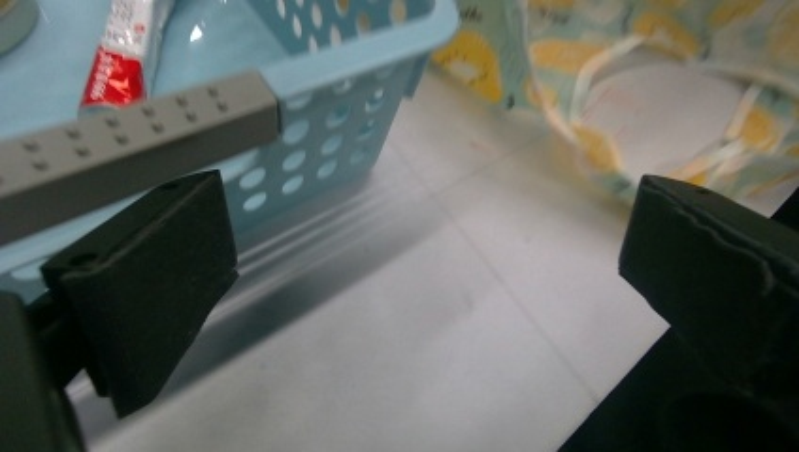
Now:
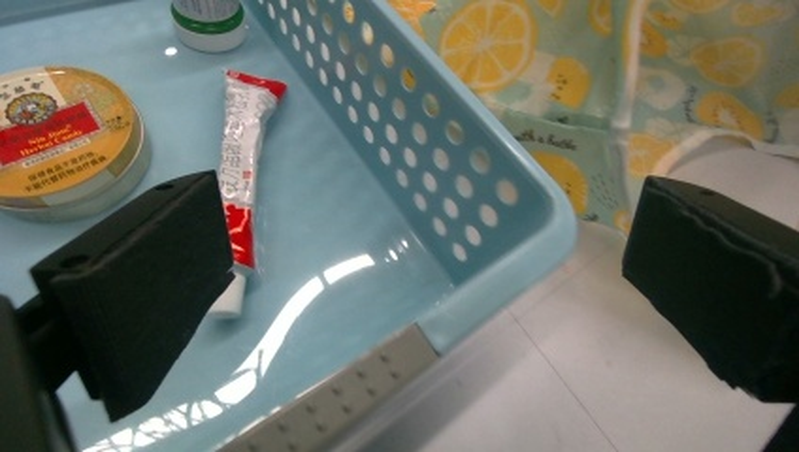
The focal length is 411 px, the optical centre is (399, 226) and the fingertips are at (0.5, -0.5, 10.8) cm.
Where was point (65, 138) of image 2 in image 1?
out of view
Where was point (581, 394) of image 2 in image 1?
[496, 265]
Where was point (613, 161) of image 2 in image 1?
[514, 25]
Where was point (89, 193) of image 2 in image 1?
out of view
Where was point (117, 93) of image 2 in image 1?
out of view
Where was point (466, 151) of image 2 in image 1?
out of view
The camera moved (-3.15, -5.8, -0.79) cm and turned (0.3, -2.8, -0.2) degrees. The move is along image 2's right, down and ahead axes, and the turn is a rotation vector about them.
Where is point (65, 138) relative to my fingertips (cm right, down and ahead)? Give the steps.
In image 1: out of view, so can't triangulate
Estimated depth ≈ 17.0 cm
Right of the camera ≈ -14.0 cm
Down from the camera ≈ -3.7 cm
From the fingertips = (right, down, depth) − fingertips = (-14.0, -3.7, 17.0) − (0.5, -0.5, 10.8) = (-14.5, -3.2, 6.2) cm
Between the fingers? no
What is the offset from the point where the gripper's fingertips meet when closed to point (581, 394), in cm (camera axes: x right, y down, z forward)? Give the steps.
In image 1: (496, 265)
Lens distortion: small
Without the rotation = (496, 265) rotated by (-0.3, 2.8, 0.2) degrees = (517, 268)
Parallax in y = 268 − 394 = -126 px
Pixels from centre = 268 − 226 = 42 px
Depth = (focal length × move down − pixels from centre × move ahead) ÷ parallax = (411 × (-5.8) − 42 × (-0.79)) ÷ (-126) = (-2383.8 − (-33.18)) ÷ (-126) = -2350.62 ÷ (-126) = 18.7 cm
Right of the camera ≈ 8.4 cm
Down from the camera ≈ 7.8 cm
From the fingertips = (right, down, depth) − fingertips = (8.4, 7.8, 18.7) − (0.5, -0.5, 10.8) = (7.9, 8.3, 7.9) cm
Between the fingers? no
